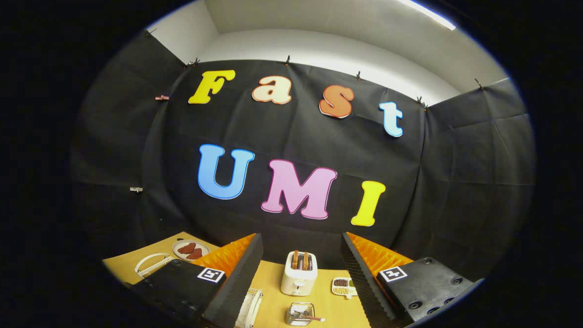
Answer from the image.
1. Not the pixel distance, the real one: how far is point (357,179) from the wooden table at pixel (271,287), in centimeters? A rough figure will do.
approx. 75 cm
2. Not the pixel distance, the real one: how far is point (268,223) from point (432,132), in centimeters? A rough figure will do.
approx. 130 cm
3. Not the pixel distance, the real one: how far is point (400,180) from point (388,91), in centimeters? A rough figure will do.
approx. 75 cm
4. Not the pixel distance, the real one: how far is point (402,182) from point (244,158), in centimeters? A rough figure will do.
approx. 94 cm
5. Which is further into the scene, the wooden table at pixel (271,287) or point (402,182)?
point (402,182)
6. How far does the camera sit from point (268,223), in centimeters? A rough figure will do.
approx. 76 cm
